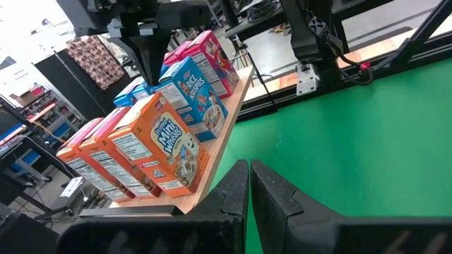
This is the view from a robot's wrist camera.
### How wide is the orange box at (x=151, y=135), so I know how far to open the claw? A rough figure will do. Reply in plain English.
Looks like 8cm.

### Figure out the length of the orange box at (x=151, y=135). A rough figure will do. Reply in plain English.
Estimated 13cm.

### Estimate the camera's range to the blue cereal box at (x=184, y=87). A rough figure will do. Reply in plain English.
Maybe 34cm.

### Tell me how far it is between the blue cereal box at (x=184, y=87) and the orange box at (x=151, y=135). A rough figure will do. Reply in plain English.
My estimate is 11cm.

